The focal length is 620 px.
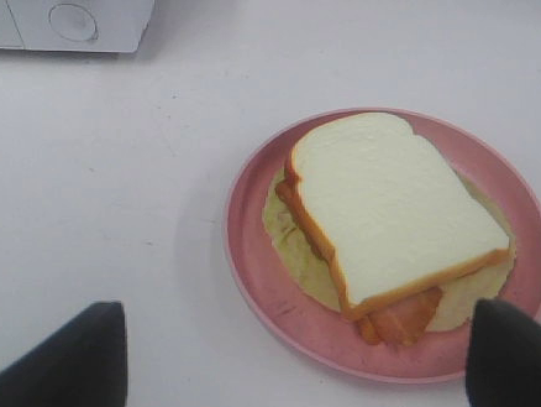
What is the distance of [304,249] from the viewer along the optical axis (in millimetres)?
385

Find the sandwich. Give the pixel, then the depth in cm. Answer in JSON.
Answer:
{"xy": [387, 208], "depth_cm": 37.0}

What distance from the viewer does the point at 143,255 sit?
0.415m

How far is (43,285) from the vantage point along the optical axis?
402 mm

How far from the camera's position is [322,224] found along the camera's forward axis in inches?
14.35

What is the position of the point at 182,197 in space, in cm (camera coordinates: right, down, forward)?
(-6.3, -0.5, 44.4)

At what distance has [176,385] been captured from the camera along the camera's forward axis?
361 mm

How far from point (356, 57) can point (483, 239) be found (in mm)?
242

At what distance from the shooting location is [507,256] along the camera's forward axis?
36.2 centimetres

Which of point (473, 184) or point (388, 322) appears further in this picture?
point (473, 184)

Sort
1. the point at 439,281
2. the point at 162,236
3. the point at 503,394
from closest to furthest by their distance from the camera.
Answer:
the point at 503,394 < the point at 439,281 < the point at 162,236

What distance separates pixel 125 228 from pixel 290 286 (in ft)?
0.404

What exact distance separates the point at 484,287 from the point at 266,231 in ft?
0.462

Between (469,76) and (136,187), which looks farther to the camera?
(469,76)

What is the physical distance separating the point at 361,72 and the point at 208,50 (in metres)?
0.137

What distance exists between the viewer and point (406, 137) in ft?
1.332

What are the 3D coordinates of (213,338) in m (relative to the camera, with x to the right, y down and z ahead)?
(-0.034, 0.081, 0.378)

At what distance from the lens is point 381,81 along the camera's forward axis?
522 millimetres

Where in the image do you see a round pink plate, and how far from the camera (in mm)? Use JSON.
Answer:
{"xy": [274, 290], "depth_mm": 390}
